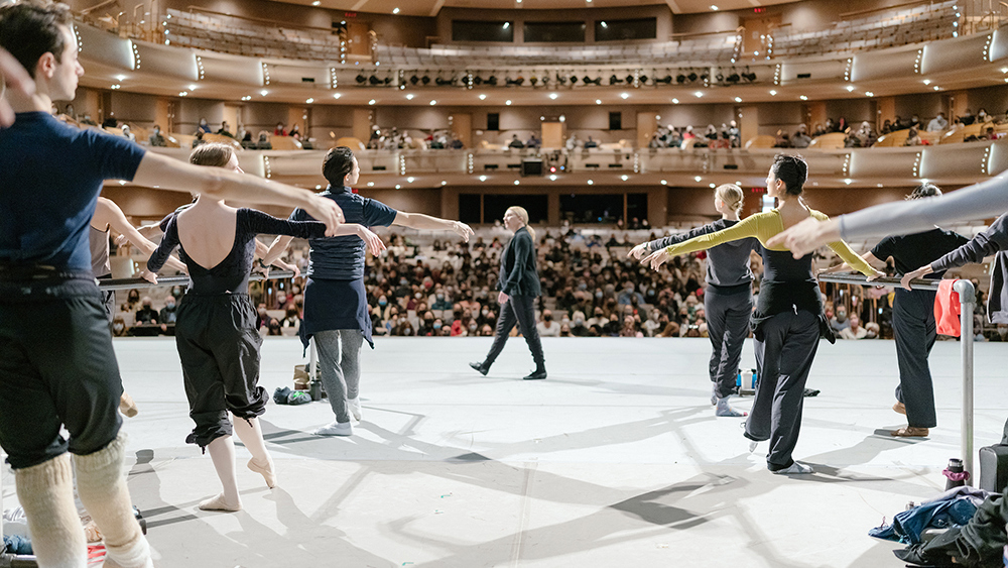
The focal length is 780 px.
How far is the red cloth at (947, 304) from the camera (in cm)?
343.9
